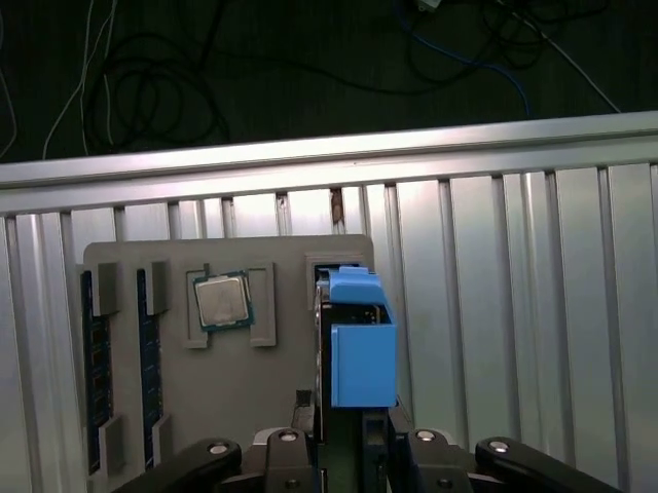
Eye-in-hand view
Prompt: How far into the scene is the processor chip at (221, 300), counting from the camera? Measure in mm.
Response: 278 mm

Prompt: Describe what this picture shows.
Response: A gripper is at a blue-and-black part at the edge of a grey tray of computer components, which rests on a ridged metal surface with loose cables in the dark area beyond.

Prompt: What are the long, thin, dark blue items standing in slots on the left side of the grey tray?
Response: They look like computer memory modules.

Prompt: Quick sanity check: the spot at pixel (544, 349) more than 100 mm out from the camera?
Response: yes

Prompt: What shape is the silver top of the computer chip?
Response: Roughly square

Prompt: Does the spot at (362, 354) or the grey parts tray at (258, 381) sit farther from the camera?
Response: the grey parts tray

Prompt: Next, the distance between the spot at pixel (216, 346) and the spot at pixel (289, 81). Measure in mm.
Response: 980 mm

